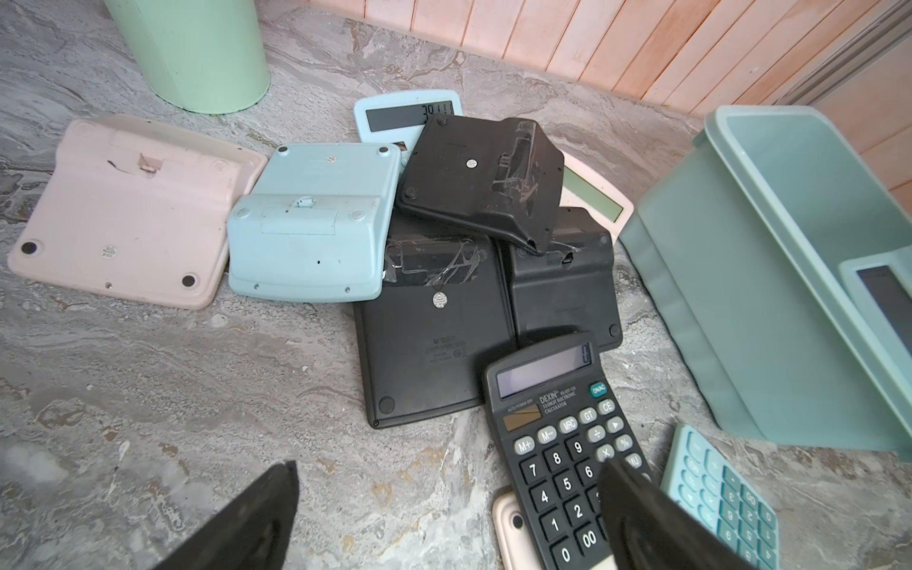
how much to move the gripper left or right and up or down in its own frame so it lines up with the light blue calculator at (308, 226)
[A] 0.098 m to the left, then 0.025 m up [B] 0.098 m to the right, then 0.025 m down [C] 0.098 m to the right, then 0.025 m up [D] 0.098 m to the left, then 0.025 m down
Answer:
[A] 0.098 m to the left, then 0.025 m up
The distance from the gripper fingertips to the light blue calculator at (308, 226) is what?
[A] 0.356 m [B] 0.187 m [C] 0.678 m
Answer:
[B] 0.187 m
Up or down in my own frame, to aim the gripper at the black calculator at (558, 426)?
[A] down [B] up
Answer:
[A] down
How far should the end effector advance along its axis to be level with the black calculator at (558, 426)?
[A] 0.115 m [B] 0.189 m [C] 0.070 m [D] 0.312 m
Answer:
[A] 0.115 m
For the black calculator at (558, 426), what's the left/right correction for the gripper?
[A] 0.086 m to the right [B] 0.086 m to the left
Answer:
[A] 0.086 m to the right
